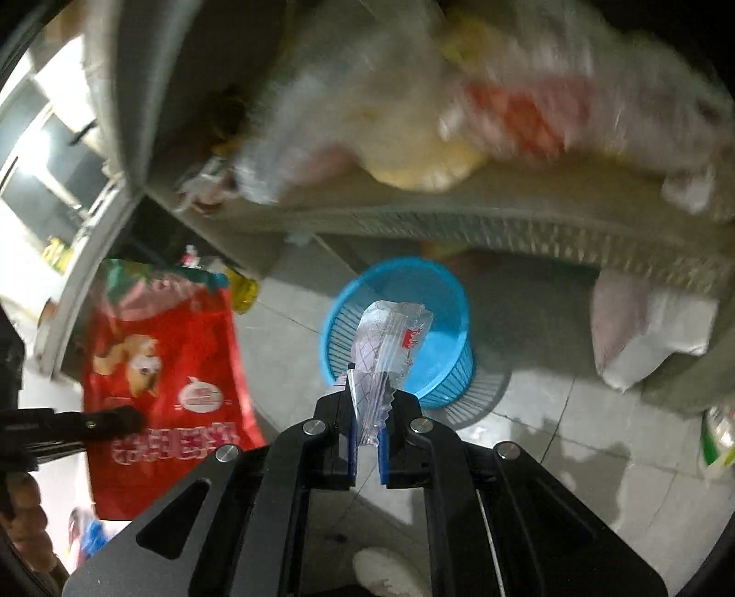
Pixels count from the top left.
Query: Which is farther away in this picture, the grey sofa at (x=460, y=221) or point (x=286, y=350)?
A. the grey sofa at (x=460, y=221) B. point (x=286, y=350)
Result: B
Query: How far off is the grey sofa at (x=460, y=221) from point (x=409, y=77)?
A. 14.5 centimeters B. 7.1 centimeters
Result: A
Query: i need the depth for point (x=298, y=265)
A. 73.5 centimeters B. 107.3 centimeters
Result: B
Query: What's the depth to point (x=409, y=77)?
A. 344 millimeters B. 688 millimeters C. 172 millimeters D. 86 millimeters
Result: C
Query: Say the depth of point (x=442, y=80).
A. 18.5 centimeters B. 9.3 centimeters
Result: A
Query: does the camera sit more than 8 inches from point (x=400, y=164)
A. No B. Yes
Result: B
